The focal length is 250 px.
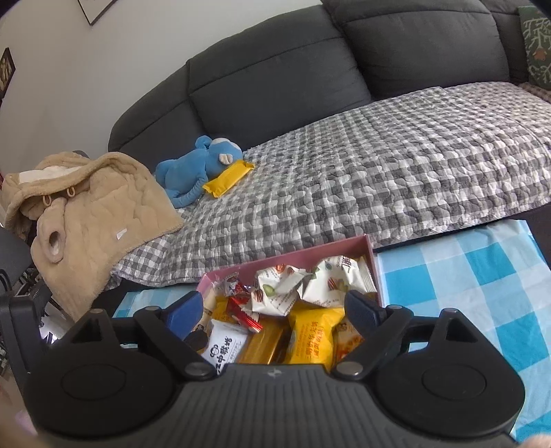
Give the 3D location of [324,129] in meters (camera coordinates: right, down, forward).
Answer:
(0.136, -0.279, 0.634)

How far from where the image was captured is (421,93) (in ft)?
1.86

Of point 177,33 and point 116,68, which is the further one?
point 116,68

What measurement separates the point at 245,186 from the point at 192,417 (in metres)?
0.54

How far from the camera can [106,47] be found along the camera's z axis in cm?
85.3

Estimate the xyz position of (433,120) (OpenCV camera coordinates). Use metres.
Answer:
(0.319, -0.225, 0.399)

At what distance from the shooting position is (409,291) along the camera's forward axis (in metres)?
0.26

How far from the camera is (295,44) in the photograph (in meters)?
0.66

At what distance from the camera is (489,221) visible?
263 millimetres

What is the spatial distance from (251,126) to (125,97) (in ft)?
2.60

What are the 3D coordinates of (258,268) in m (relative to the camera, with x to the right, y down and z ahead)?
(-0.021, 0.048, 0.358)

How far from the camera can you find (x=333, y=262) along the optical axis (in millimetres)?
250

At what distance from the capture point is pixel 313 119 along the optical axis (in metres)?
0.72

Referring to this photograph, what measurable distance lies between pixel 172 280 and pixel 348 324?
0.35m

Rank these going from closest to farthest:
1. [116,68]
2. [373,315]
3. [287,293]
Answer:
[373,315] < [287,293] < [116,68]

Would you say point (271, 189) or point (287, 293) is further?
point (271, 189)

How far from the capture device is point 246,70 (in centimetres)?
72.6

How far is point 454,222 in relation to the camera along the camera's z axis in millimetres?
276

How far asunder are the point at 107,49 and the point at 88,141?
55.8 cm

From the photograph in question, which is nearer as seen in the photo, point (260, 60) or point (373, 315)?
point (373, 315)

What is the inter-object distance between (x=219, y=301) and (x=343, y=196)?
0.23m

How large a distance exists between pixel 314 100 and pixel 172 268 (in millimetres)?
614

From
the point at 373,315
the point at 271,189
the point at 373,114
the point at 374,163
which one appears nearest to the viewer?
the point at 373,315
